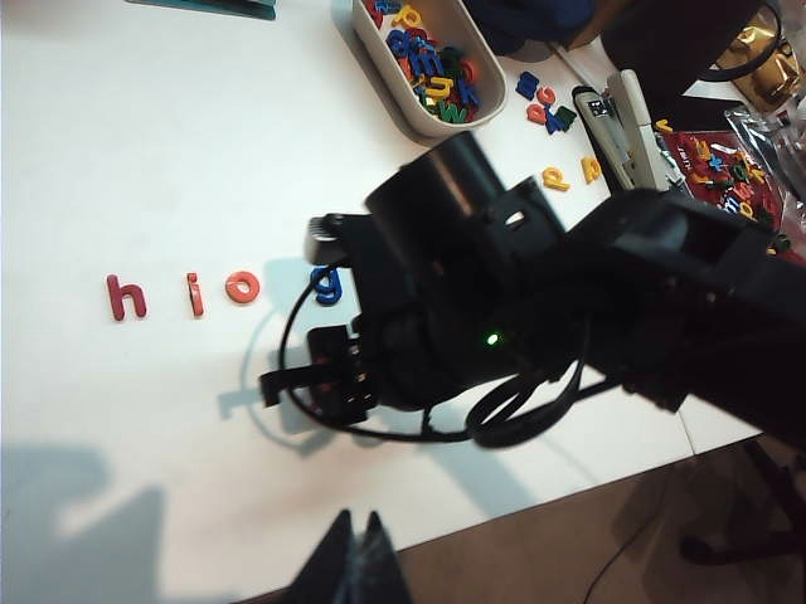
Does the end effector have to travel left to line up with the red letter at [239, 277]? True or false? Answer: true
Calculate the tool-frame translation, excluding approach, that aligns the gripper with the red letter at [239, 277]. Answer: left: 12.5 cm, down: 11.3 cm
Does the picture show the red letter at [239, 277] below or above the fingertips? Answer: above
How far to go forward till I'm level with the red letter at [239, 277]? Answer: 32.3 cm
